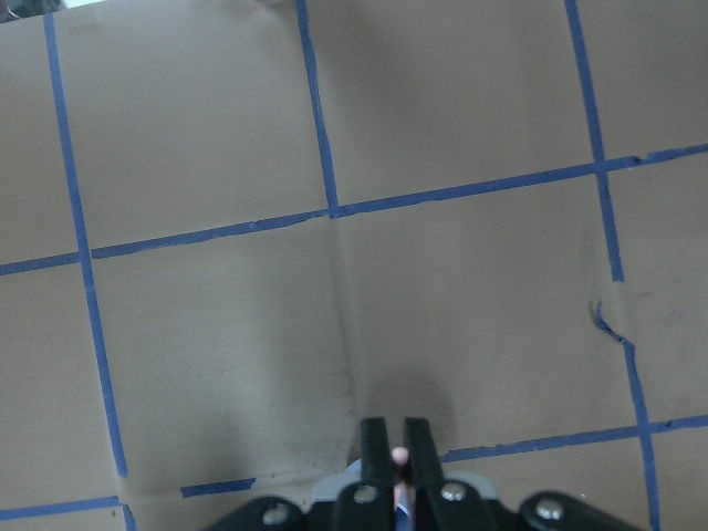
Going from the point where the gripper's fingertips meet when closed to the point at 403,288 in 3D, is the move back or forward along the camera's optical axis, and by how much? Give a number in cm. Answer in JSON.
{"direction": "forward", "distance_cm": 30.8}

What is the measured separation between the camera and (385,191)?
1.536ft

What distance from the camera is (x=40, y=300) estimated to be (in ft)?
1.619

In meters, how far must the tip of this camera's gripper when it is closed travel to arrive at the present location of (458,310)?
0.315

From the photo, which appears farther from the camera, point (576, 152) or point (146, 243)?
point (146, 243)

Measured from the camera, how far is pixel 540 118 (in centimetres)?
45.7

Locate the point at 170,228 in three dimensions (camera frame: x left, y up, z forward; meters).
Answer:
(0.179, 0.032, 0.483)

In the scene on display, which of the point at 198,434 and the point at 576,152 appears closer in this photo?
the point at 576,152

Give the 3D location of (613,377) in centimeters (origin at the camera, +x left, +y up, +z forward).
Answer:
(-22.6, -10.3, 45.6)

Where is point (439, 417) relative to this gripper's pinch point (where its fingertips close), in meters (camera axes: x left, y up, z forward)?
(-0.061, -0.082, 0.308)

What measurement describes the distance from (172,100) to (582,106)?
0.376m

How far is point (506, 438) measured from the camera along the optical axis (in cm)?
46.3

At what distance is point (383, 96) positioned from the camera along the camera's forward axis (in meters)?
0.467

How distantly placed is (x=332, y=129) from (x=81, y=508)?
0.438 m

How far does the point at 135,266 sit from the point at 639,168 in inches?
18.53

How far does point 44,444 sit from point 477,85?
0.534 m

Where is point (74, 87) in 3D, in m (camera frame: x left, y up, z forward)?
(0.274, 0.167, 0.488)

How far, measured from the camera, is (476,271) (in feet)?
1.519

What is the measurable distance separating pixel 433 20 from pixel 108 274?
0.385m

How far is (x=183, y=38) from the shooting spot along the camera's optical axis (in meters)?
0.480

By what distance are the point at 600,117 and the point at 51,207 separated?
0.517 metres

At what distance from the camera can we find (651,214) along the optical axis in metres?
0.451

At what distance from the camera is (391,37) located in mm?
466

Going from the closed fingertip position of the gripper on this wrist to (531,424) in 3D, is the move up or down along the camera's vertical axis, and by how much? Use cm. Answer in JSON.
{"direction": "down", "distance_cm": 8.7}
